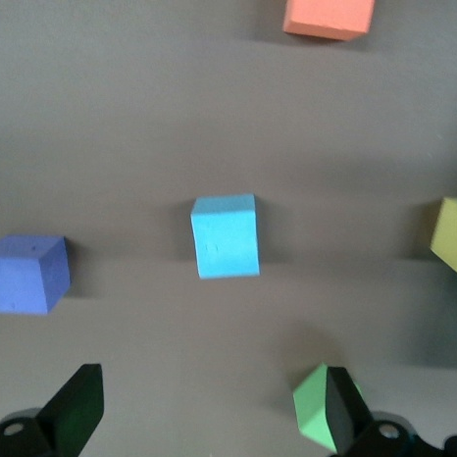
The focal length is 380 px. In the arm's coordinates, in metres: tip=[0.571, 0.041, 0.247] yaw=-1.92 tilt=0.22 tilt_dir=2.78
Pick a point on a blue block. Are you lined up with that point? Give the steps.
Blue block: at (23, 275)
Where the gripper would land: (228, 233)
Error right in the image ≈ -0.195 m
Error up in the image ≈ -0.039 m
Image right, in the arm's axes = (cos(yaw), sin(yaw)) = (cos(-1.92), sin(-1.92)) = (-0.342, -0.940)
Image up, in the arm's axes = (-sin(yaw), cos(yaw)) = (0.940, -0.342)
Move = error right · image right + error up · image up = -0.195 · (-0.342, -0.940) + (-0.039) · (0.940, -0.342) = (0.030, 0.197) m
Target = tip + move = (0.571, 0.041) + (0.030, 0.197) = (0.601, 0.238) m
Distance to move = √(0.030² + 0.197²) = 0.199 m
Lined up (within 0.02 m)? 0.199 ≥ 0.02, so no
